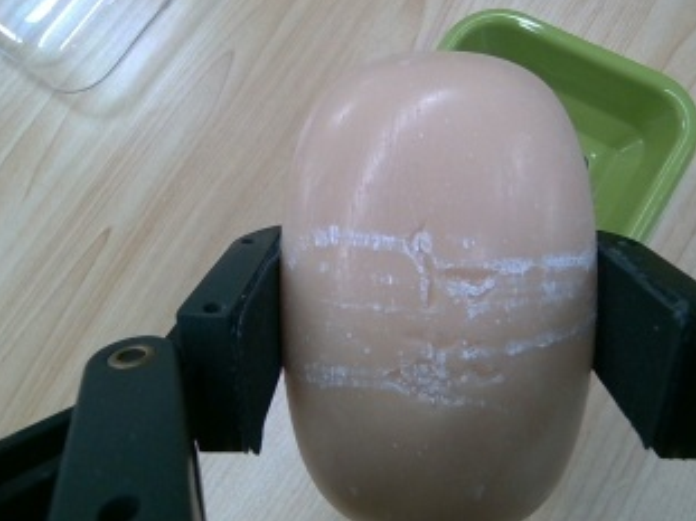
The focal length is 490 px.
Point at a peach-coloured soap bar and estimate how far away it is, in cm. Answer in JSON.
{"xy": [439, 256], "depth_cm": 7.0}
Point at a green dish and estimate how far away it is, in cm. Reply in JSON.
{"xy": [632, 108], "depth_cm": 17.4}
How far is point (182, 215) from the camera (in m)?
0.21
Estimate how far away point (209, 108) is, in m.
0.23
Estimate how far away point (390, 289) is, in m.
0.07
